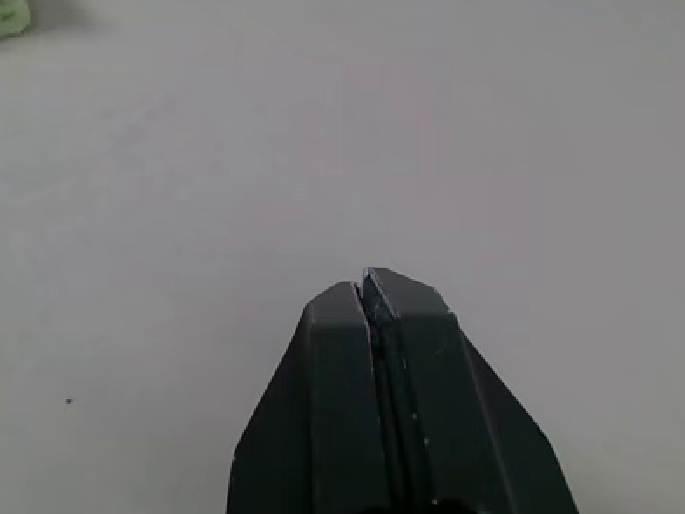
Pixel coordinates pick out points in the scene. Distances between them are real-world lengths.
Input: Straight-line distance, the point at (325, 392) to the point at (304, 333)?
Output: About 1 centimetre, straight-line.
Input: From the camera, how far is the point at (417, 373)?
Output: Around 7 centimetres.
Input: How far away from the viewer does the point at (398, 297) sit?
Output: The camera is 8 centimetres from the point at (398, 297).
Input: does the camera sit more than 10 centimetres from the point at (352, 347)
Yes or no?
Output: no
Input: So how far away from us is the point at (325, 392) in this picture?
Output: Approximately 7 centimetres.
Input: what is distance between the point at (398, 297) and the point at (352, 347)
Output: Close to 1 centimetre.
